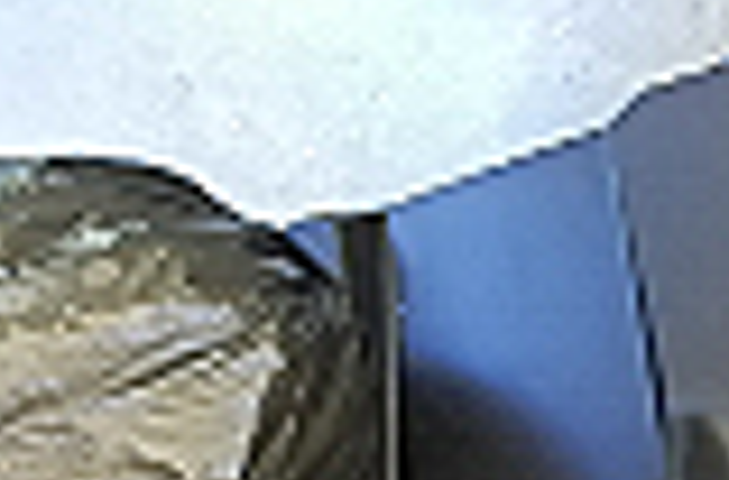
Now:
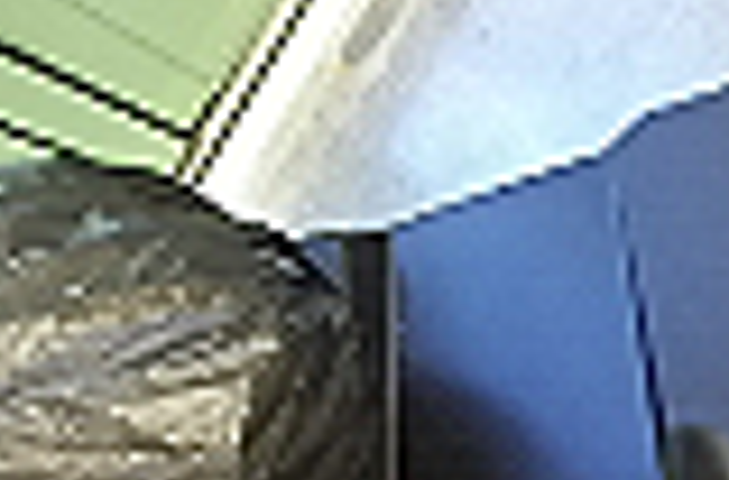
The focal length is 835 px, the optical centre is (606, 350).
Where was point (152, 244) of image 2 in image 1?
[151, 255]
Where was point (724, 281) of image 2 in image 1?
[725, 267]
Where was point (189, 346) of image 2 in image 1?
[188, 364]
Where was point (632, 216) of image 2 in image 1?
[631, 200]
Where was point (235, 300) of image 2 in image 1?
[235, 312]
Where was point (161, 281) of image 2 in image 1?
[160, 296]
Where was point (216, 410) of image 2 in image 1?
[218, 429]
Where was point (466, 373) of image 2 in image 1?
[468, 360]
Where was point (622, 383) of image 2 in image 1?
[625, 370]
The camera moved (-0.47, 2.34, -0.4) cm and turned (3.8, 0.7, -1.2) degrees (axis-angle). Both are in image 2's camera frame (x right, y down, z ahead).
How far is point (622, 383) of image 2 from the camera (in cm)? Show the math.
Match in image 1: (625, 370)
Lens distortion: small
With the camera's turn undone = (625, 370) rotated by (-3.8, -0.7, 1.2) degrees = (614, 426)
Parallax in y = 426 - 383 = 43 px
Pixels from centre = 426 - 350 = 76 px
Depth = (focal length * move down - pixels from centre * move ahead) / parallax = (835 * 2.34 - 76 * (-0.4)) / 43 = (1953.9 - (-30.4)) / 43 = 1984.3 / 43 = 46.1 cm
